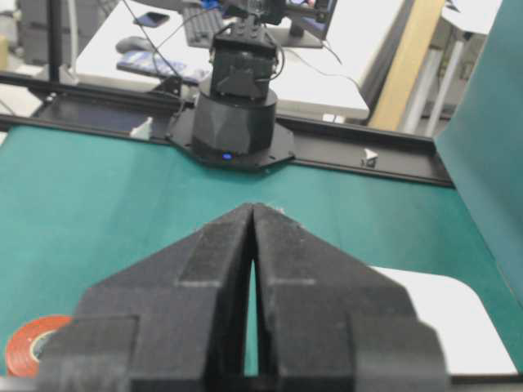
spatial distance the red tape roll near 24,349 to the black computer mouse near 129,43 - 961 mm
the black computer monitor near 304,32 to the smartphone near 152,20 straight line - 484 mm
